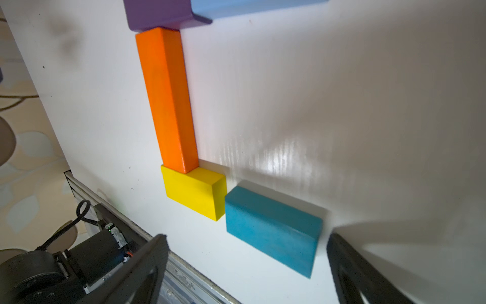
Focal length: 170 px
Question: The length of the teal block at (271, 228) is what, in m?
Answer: 0.055 m.

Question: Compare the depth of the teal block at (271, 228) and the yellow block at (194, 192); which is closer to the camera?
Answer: The teal block is closer to the camera.

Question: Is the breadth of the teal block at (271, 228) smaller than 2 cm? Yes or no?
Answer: no

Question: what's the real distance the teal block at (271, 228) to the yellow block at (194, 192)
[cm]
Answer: Just about 6.3 cm.

